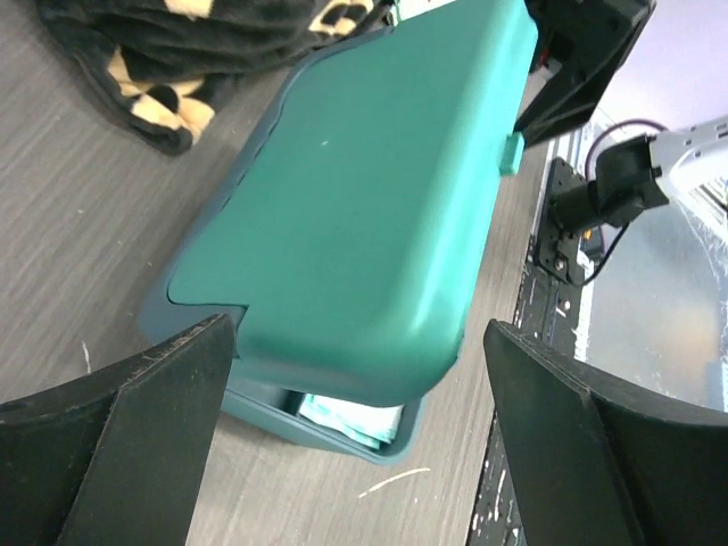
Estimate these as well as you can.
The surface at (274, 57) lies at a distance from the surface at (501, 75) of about 0.303 m.
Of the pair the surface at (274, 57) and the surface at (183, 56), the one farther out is the surface at (274, 57).
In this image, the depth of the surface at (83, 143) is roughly 0.355 m.
